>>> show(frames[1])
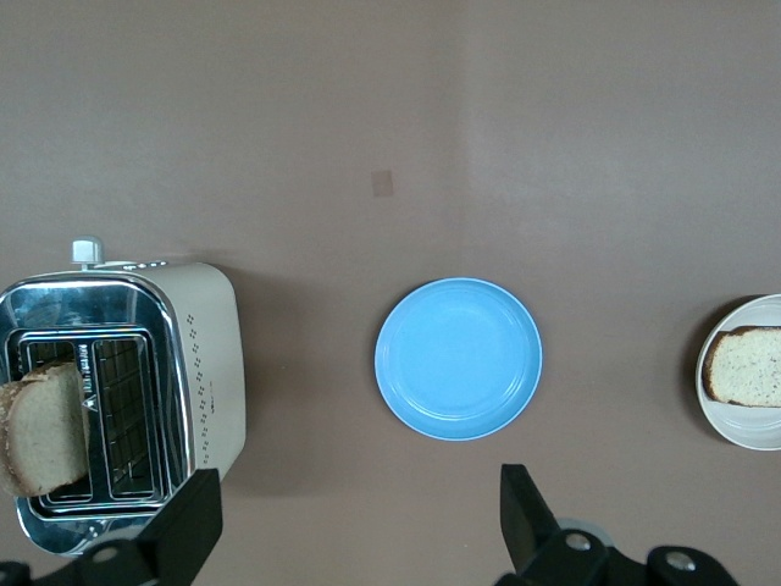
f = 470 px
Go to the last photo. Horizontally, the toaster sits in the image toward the left.
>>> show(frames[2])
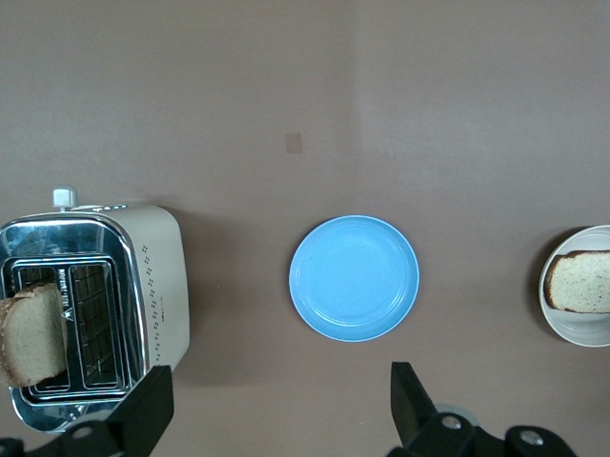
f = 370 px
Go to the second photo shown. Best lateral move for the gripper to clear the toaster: right.
